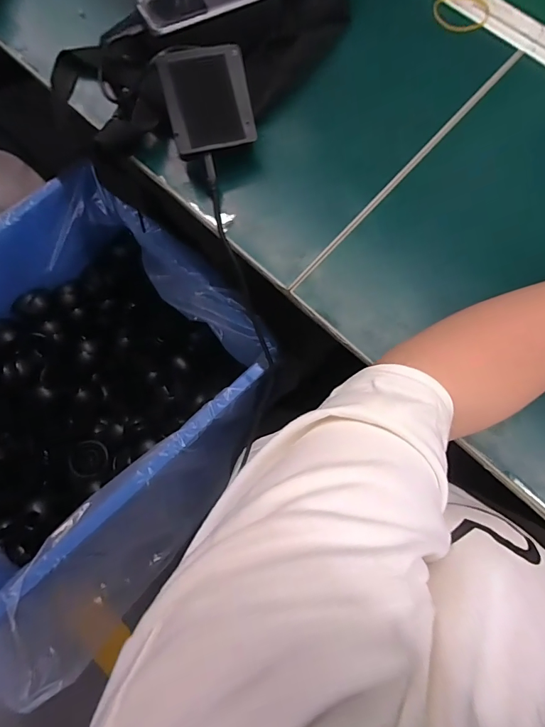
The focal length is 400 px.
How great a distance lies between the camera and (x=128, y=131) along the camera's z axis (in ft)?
1.229

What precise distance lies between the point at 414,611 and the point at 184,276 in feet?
1.585

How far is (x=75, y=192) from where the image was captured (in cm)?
59.9

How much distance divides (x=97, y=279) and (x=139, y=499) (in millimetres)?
378

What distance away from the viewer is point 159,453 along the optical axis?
1.619 ft

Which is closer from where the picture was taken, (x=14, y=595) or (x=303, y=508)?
(x=303, y=508)

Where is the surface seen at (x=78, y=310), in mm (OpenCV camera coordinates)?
(-349, -96, 737)

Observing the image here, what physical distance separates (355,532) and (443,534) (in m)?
0.066

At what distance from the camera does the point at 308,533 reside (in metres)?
0.169

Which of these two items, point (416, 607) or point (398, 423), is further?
point (398, 423)

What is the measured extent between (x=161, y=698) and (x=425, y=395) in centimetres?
19.4

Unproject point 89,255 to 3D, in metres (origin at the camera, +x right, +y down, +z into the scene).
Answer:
(-0.307, -0.183, 0.683)

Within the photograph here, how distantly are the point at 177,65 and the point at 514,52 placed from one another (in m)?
0.336

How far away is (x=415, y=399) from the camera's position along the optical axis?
242 millimetres

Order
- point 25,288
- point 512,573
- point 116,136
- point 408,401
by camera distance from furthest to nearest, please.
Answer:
point 25,288 > point 116,136 > point 408,401 > point 512,573

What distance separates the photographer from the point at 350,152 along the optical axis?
1.332 ft

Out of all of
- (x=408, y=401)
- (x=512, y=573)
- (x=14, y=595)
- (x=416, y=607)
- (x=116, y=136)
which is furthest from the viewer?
(x=14, y=595)

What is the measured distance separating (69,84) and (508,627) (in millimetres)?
558

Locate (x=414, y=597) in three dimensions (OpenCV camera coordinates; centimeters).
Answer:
(5.5, 8.9, 15.8)

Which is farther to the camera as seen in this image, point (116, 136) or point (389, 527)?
point (116, 136)

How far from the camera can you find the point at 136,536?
0.596 meters

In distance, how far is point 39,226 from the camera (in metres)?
0.595

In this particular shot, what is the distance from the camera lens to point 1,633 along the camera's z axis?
0.472 metres
